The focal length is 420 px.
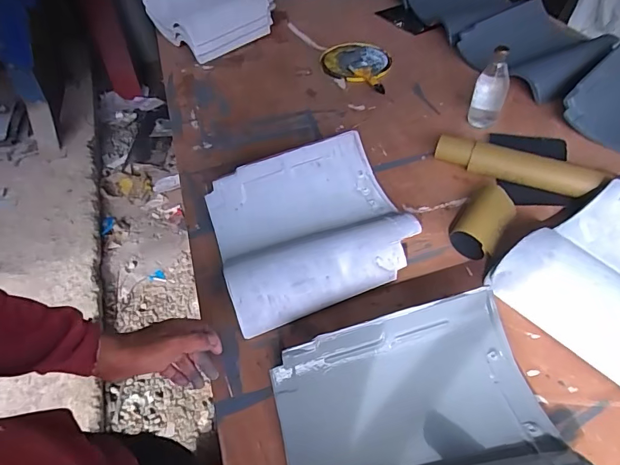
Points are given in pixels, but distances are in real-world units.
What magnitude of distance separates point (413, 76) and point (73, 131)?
5.682ft

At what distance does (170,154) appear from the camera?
7.048 ft

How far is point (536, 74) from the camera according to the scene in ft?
3.323

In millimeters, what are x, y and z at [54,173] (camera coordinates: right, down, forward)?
(-1191, -277, 1963)

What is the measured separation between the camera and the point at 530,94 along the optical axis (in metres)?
1.003

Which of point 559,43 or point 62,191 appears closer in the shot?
point 559,43

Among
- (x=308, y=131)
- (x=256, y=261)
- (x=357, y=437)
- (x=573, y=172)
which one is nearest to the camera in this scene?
(x=357, y=437)

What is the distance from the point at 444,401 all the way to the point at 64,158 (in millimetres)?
2068

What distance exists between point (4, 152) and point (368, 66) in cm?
180.9

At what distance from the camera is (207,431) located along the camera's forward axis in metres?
1.288

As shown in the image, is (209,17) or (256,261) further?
(209,17)

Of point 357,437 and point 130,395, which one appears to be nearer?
point 357,437

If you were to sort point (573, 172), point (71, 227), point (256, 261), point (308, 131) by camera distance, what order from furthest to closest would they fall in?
1. point (71, 227)
2. point (308, 131)
3. point (573, 172)
4. point (256, 261)

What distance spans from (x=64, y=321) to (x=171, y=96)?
2.624 feet

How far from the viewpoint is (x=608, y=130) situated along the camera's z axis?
0.934 meters

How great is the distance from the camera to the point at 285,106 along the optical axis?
1.049m

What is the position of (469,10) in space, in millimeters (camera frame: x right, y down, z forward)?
(499, -694, 1321)

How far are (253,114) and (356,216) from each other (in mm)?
439

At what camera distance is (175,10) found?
1224mm

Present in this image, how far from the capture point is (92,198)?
1.871m

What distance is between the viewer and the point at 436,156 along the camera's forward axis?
0.876m

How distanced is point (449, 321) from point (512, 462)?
171mm

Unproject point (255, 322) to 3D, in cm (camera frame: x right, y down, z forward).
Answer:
(-8.1, 13.4, 62.6)
